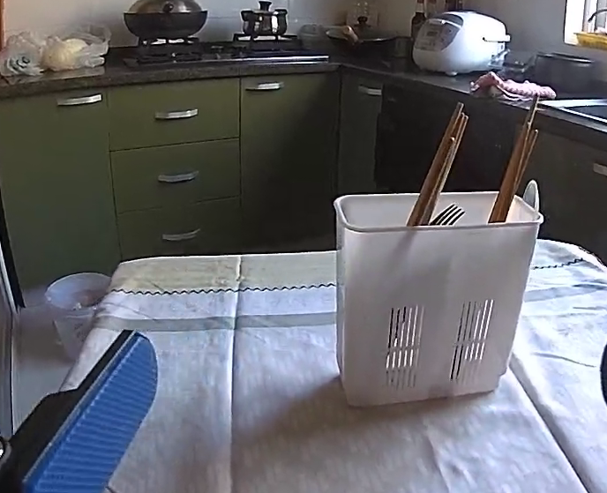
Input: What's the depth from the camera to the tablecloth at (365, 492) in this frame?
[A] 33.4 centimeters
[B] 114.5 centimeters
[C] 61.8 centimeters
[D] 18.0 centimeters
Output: [A]
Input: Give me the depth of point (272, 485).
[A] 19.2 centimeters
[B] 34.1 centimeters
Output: [B]
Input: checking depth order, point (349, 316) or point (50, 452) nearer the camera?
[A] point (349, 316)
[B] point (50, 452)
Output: [B]
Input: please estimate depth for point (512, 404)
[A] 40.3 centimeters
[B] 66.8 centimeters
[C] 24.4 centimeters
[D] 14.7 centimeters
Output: [A]
